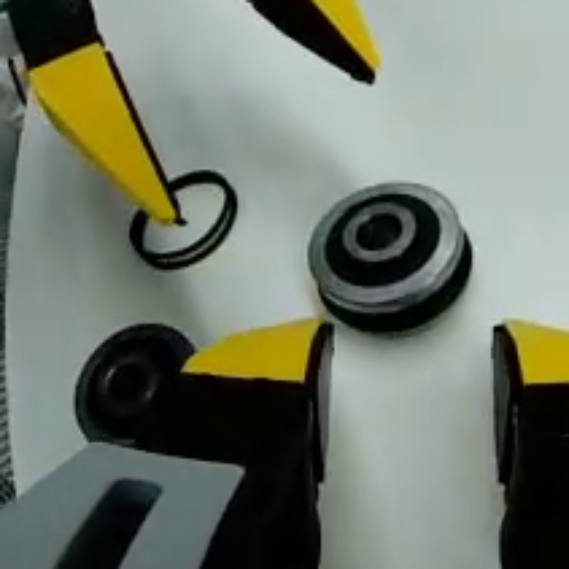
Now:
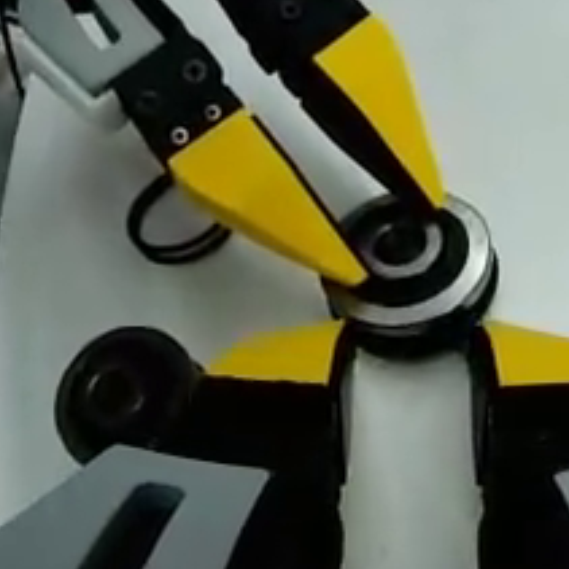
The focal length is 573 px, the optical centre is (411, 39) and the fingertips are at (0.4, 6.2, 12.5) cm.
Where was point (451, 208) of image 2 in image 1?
[423, 197]
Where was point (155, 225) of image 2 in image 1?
[155, 234]
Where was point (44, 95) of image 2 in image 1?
[40, 118]
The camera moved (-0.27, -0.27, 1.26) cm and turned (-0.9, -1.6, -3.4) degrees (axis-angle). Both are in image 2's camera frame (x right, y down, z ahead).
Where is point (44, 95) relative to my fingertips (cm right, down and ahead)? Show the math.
Same point in image 1: (40, 118)
Lens distortion: too large to triangulate
Depth ≈ 26.6 cm
Right of the camera ≈ -20.0 cm
Down from the camera ≈ 3.1 cm
From the fingertips = (right, down, depth) - fingertips = (-20.0, 3.1, 26.6) - (0.4, 6.2, 12.5) = (-20.4, -3.1, 14.1) cm
Between the fingers? no
